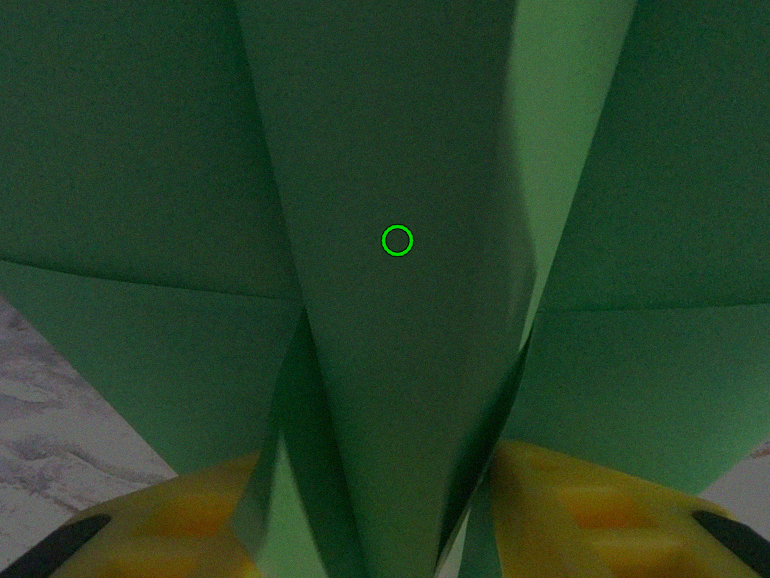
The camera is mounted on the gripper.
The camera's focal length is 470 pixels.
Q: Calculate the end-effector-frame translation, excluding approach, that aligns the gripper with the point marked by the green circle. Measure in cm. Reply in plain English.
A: Go 0.0 centimetres left and 5.1 centimetres up.
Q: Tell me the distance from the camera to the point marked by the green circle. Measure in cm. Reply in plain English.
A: About 6.2 centimetres.
